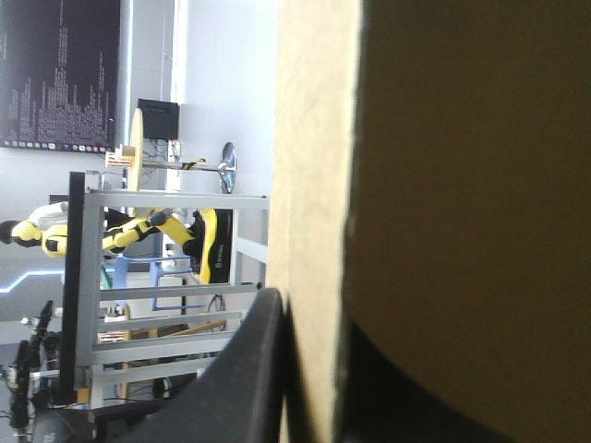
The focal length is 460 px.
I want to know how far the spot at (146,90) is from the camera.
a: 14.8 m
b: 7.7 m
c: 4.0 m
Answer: c
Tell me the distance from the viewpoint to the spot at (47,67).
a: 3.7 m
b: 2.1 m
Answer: a
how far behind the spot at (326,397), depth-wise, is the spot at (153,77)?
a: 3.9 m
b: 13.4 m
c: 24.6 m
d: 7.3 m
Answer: a
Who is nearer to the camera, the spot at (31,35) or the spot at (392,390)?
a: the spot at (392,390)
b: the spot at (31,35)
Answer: a
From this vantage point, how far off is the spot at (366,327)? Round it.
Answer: 0.1 m
